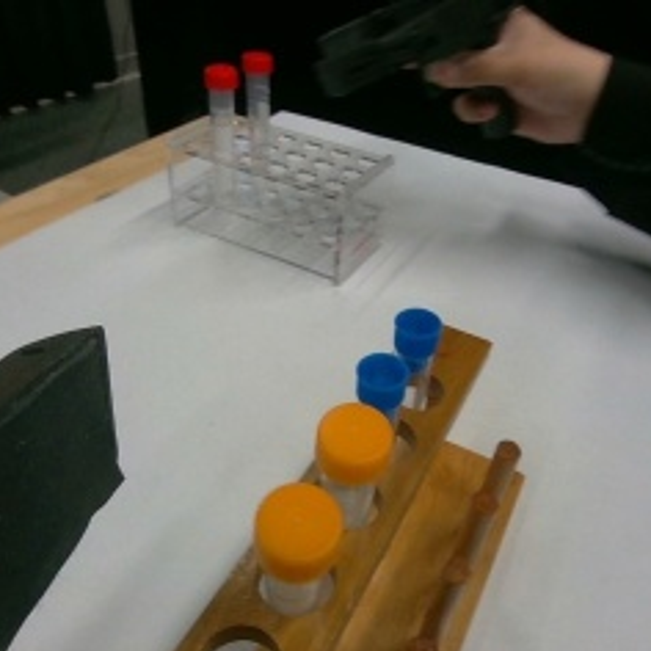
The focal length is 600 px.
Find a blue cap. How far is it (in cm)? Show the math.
Location: (382, 371)
Endpoints: (357, 367), (404, 391)
Apparent size = sqrt((404 - 357)^2 + (391 - 367)^2) = 53 px
Actual size ≈ 1.7 cm
Depth = focal length * actual size / apparent size = 600 * 1.7 / 53 = 19.2 cm
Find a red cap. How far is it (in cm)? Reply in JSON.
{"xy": [219, 73], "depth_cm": 40.3}
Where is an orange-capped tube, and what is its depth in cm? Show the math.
Location: (357, 434)
Endpoints: (317, 461), (385, 469)
Apparent size = sqrt((385 - 317)^2 + (469 - 461)^2) = 68 px
Actual size ≈ 1.8 cm
Depth = focal length * actual size / apparent size = 600 * 1.8 / 68 = 15.9 cm
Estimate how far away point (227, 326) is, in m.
0.393
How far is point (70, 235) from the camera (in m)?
0.468
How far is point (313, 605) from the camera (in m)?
0.161
